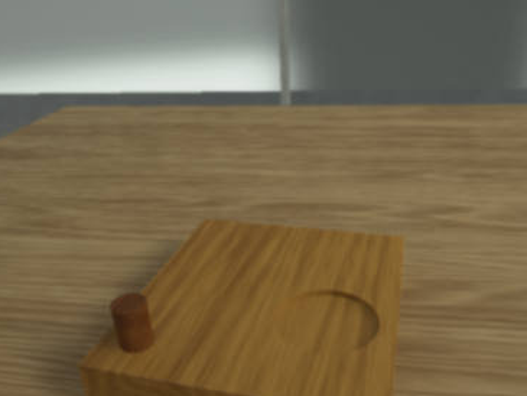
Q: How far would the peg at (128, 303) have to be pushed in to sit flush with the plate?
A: approx. 0.022 metres
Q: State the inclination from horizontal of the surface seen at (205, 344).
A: approx. 0 deg
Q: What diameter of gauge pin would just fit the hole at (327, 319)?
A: approx. 0.049 metres
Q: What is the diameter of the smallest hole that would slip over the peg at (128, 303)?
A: approx. 0.016 metres
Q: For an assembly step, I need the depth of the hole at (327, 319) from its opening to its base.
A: approx. 0.004 metres
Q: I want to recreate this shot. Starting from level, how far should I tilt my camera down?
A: approx. 24 deg
